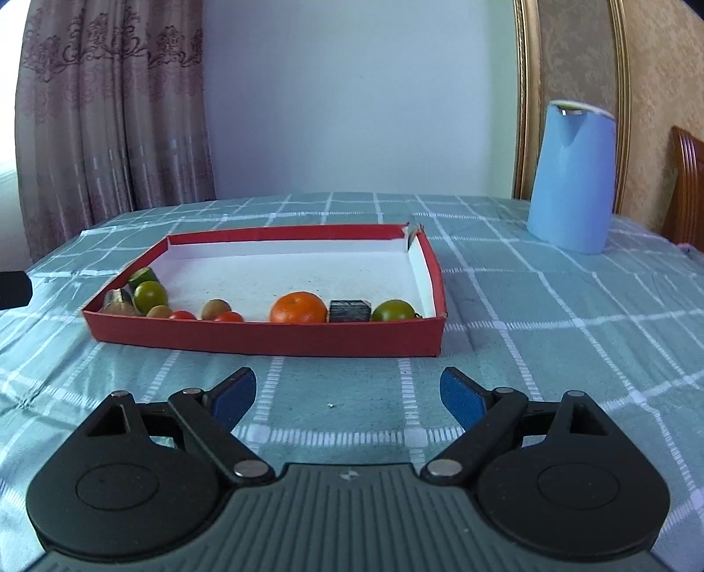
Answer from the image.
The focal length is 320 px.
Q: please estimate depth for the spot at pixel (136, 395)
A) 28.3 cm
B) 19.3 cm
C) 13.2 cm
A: B
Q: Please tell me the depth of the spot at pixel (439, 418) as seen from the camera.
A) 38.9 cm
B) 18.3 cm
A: B
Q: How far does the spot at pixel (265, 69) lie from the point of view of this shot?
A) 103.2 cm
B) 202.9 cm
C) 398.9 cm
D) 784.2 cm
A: A
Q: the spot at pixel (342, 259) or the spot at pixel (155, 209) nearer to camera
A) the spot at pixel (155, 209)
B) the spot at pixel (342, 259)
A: B
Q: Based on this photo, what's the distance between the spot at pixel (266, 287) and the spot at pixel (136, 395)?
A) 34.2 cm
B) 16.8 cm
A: B
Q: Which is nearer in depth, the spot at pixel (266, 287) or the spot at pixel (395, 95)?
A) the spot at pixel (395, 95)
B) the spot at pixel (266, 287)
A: B
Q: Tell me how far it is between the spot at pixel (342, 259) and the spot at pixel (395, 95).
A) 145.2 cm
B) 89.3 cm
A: B
